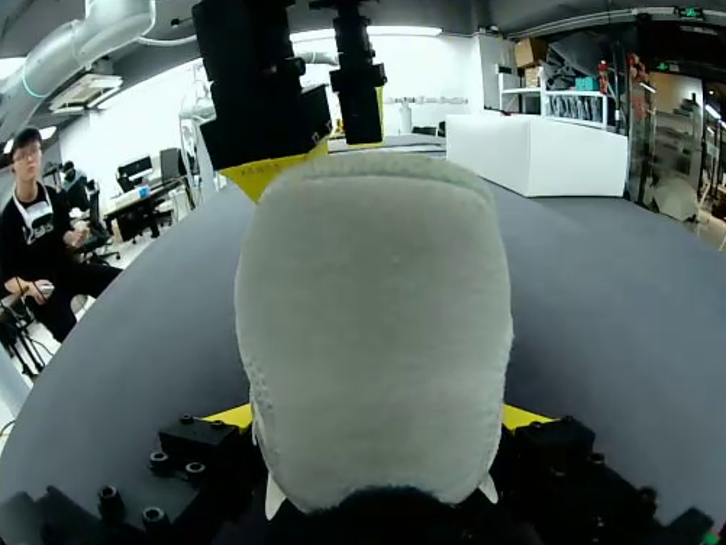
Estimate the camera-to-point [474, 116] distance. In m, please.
0.579
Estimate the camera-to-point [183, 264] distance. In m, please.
0.352
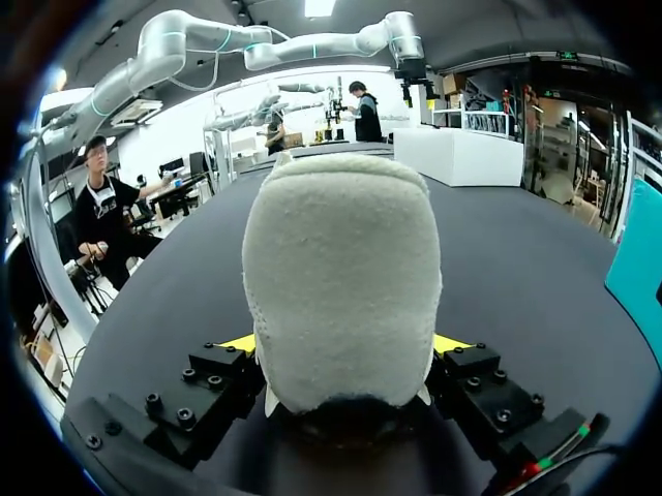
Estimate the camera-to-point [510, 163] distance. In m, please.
0.452
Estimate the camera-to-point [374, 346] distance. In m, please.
0.059
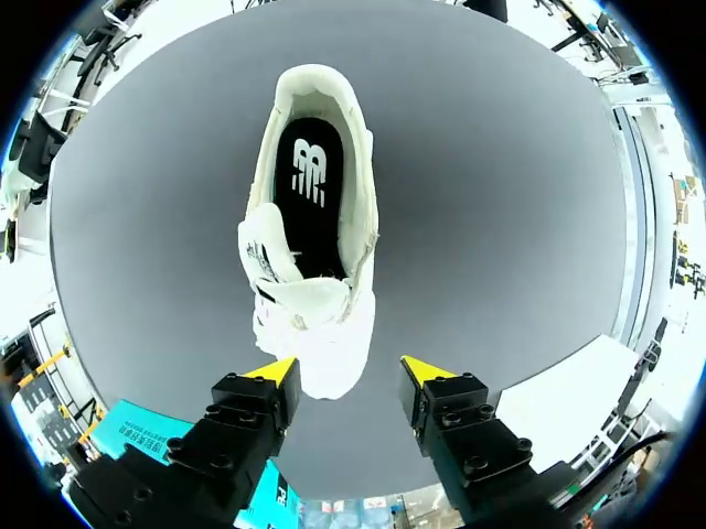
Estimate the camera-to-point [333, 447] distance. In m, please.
0.292
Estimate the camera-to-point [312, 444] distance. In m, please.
0.289
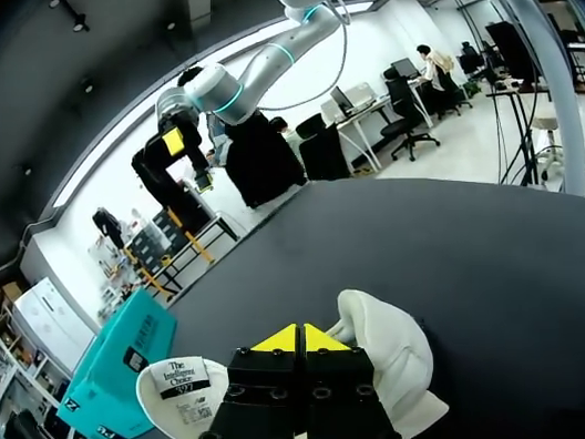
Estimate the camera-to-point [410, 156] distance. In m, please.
2.492
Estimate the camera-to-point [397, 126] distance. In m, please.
2.517
